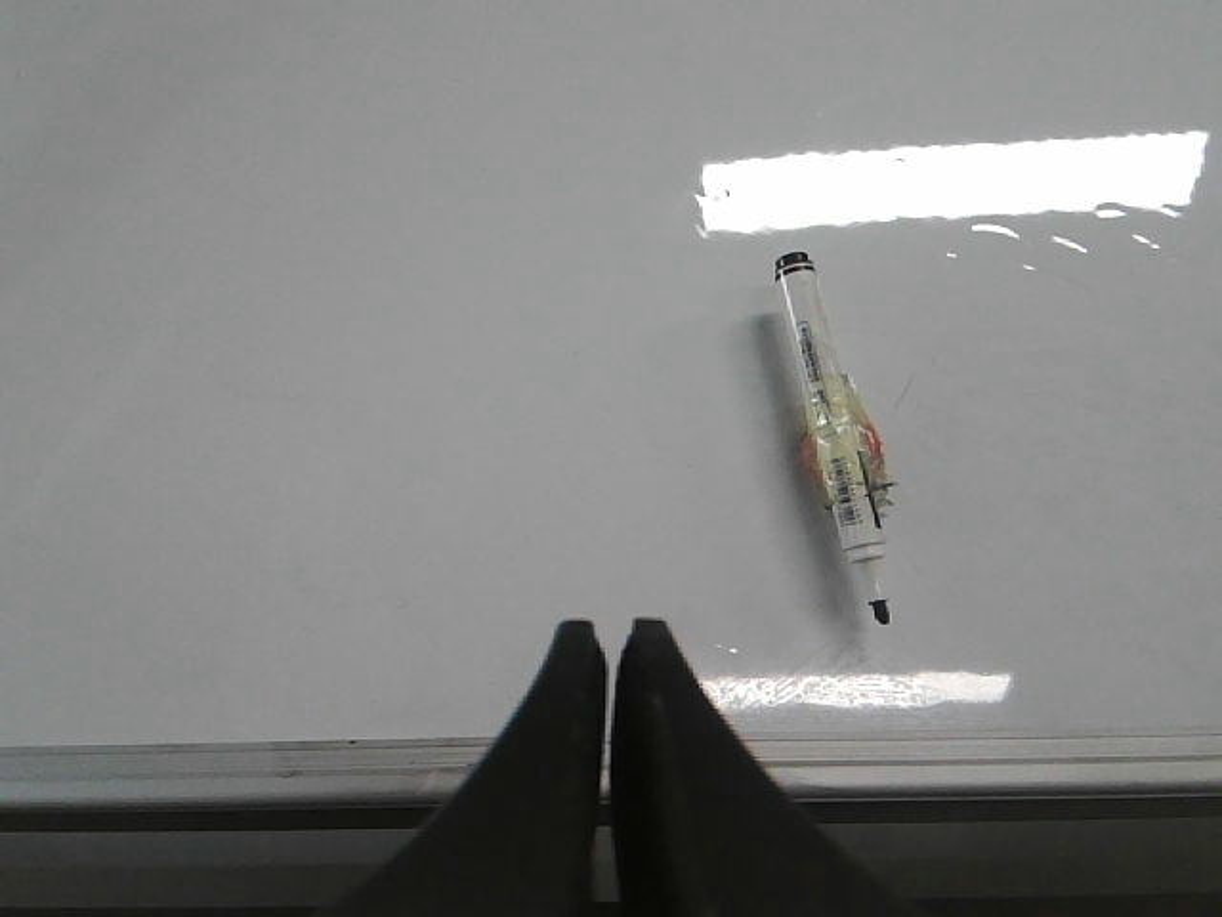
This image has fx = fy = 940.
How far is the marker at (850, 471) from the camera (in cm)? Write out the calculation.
Real size ≈ 13.6 cm
Opposite edges: (801, 252), (885, 623)
Size in pixels = sqrt((885 - 801)^2 + (623 - 252)^2) = 380 px
Depth = focal length * real size / size in pixels = 940 * 13.6 / 380 = 33.6 cm
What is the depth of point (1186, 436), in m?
0.35
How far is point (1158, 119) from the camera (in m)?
0.40
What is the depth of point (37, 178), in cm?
39.9
